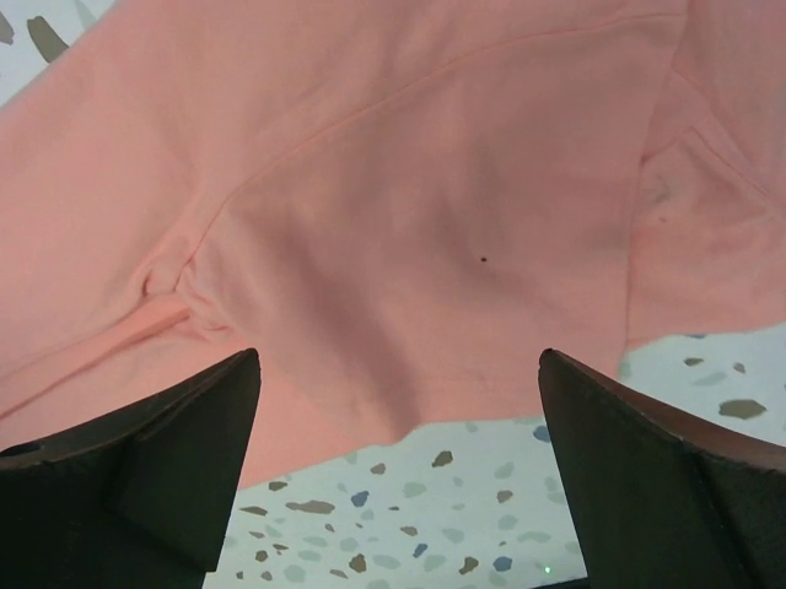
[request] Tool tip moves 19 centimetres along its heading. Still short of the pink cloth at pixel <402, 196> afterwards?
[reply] No.
